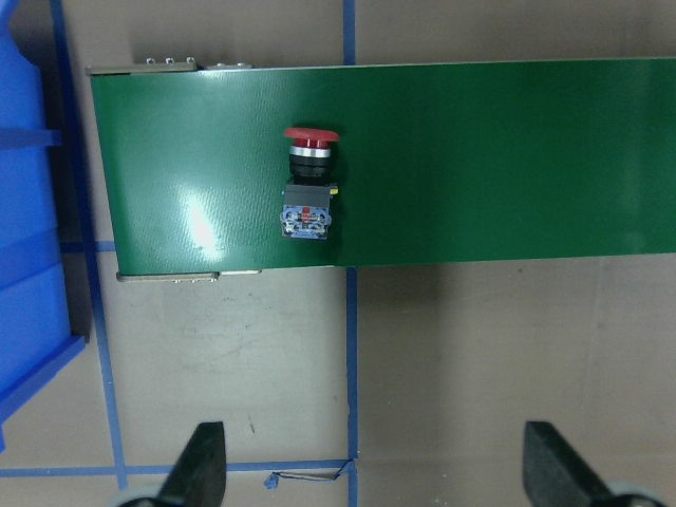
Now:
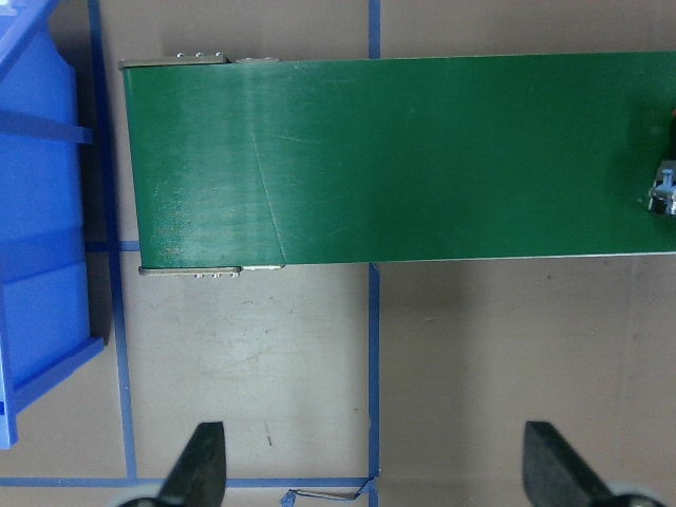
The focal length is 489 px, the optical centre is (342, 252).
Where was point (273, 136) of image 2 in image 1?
[248, 144]
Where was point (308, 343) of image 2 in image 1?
[288, 337]
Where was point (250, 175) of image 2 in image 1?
[226, 183]
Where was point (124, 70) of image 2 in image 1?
[91, 77]
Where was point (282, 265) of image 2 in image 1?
[259, 270]
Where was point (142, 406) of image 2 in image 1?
[126, 399]
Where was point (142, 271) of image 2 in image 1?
[119, 278]
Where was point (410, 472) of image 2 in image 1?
[387, 453]
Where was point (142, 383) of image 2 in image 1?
[125, 378]
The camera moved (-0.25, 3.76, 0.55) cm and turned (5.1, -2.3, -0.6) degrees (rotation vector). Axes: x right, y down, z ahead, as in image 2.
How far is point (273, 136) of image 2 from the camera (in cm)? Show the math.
In image 1: (248, 144)
Lens distortion: small
Without the rotation = (248, 144) rotated by (-5.1, 2.3, 0.6) degrees = (270, 189)
Disparity in y = 189 - 136 = 53 px
Pixels from centre = 189 - 252 = -63 px
Depth = (focal length * move down - pixels from centre * move ahead) / disparity = (489 * 3.76 - (-63) * 0.55) / 53 = (1838.64 - (-34.65)) / 53 = 1873.29 / 53 = 35.3 cm
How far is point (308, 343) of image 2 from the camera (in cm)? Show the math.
In image 1: (288, 337)
Lens distortion: small
Without the rotation = (288, 337) rotated by (-5.1, 2.3, 0.6) degrees = (306, 382)
Disparity in y = 382 - 343 = 39 px
Pixels from centre = 382 - 252 = 130 px
Depth = (focal length * move down - pixels from centre * move ahead) / disparity = (489 * 3.76 - 130 * 0.55) / 39 = (1838.64 - 71.5) / 39 = 1767.14 / 39 = 45.3 cm
